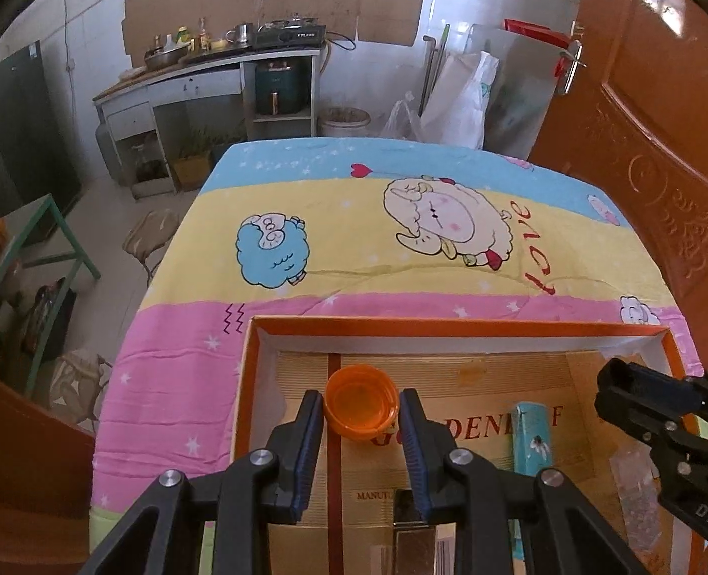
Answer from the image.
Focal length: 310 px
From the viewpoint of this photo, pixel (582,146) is 587 mm away.
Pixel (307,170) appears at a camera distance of 273 mm.
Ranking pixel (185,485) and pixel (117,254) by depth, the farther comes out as pixel (117,254).
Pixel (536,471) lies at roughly 107 mm from the camera.
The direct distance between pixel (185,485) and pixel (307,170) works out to 268 mm.
